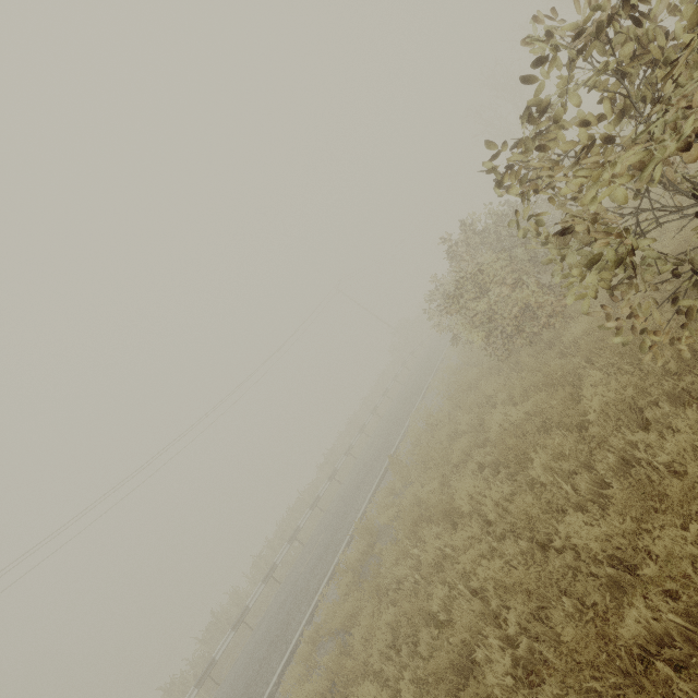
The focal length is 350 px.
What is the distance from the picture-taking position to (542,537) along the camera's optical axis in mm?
4172

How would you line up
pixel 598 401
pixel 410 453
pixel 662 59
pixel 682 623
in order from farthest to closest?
pixel 410 453 > pixel 598 401 > pixel 662 59 > pixel 682 623

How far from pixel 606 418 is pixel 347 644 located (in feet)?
22.0

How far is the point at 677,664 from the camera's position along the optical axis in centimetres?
268

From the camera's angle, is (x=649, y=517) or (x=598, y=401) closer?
(x=649, y=517)

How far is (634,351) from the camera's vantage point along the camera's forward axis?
199 inches

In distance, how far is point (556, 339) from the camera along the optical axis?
26.3 ft

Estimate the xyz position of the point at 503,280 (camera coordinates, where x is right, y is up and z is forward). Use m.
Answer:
(4.06, 1.79, 9.18)

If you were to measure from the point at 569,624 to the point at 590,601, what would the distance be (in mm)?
367

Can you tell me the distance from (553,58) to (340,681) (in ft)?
29.0

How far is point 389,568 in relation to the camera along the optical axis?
741 centimetres

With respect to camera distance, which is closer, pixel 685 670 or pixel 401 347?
pixel 685 670

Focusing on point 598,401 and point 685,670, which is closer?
point 685,670

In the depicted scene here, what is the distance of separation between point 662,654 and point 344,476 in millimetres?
21458

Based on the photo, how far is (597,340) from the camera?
19.4 feet

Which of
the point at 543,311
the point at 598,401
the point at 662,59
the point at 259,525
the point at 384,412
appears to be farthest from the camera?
the point at 259,525

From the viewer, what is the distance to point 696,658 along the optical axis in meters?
2.56

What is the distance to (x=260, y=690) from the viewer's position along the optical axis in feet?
30.0

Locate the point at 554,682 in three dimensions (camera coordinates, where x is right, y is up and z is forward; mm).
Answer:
(1818, -2946, 3086)
